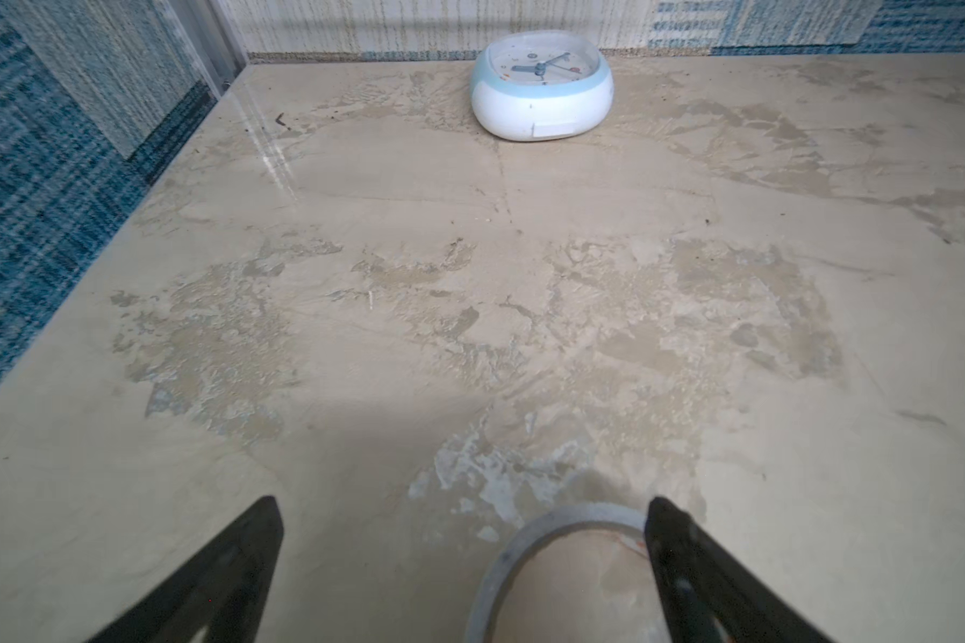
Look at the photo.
Getting the fingertips onto the white clock @ (541, 77) requires moving 2 inches right, 4 inches up and 10 inches forward.
